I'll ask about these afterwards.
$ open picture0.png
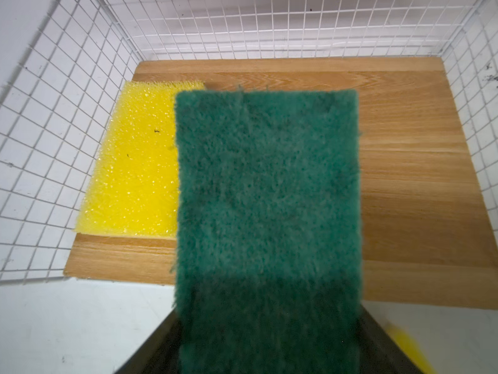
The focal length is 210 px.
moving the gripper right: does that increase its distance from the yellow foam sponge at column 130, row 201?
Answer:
Yes
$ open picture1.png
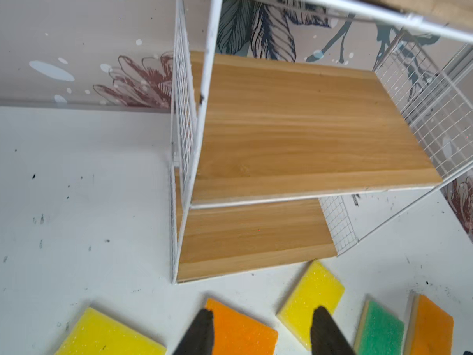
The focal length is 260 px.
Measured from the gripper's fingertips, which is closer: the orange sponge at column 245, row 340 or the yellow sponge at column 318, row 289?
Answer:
orange sponge
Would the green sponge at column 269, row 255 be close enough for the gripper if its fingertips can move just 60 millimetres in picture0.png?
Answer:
Yes
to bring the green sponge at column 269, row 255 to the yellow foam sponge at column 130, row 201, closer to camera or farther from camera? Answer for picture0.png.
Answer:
farther
